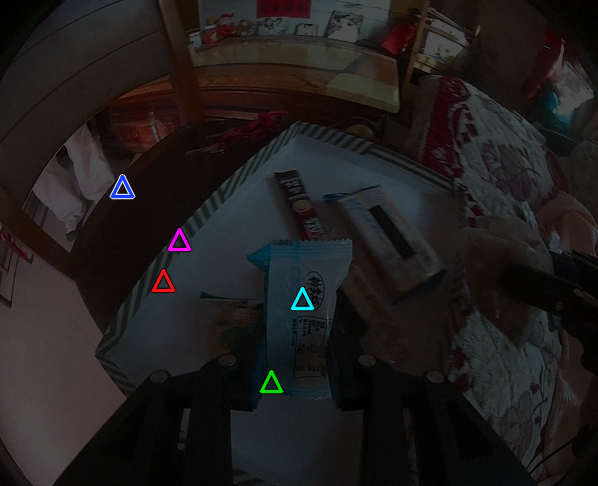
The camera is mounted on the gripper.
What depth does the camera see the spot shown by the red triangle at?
16.7 cm from the camera.

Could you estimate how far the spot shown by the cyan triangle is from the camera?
It's 9.7 cm away.

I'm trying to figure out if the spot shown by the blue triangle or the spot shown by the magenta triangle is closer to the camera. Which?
Should be the spot shown by the magenta triangle.

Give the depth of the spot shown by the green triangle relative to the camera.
The depth is 9.8 cm.

